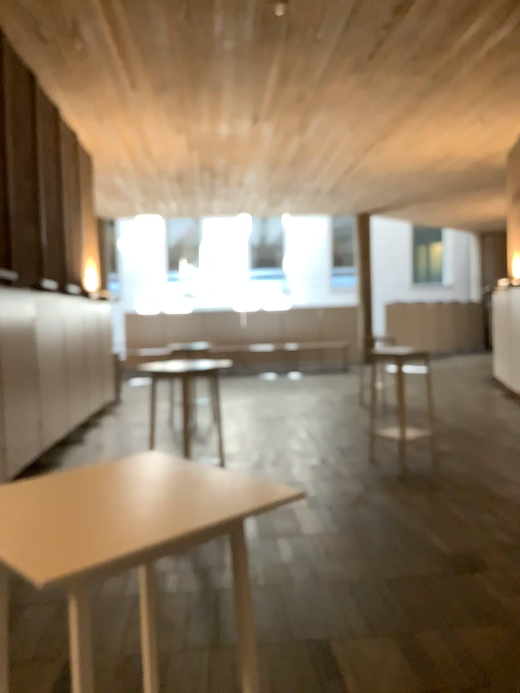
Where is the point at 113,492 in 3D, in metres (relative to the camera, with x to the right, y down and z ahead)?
(-0.32, 0.34, 1.28)

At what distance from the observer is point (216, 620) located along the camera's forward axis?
3.00m

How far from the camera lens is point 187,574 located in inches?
138

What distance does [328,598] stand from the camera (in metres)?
3.19

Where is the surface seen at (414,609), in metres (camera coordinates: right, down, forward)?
(0.81, 1.41, 3.05)

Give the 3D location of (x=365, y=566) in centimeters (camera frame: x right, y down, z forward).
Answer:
(65, 139, 358)

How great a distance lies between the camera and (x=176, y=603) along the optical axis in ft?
10.3

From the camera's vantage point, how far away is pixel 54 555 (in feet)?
3.21

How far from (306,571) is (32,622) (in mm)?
1540

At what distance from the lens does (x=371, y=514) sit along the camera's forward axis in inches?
174

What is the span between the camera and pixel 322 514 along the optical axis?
14.6 feet

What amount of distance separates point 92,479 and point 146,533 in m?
0.37

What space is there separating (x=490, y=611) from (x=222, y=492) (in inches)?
94.5

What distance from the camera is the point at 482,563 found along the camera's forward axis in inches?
141

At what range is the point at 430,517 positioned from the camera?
172 inches
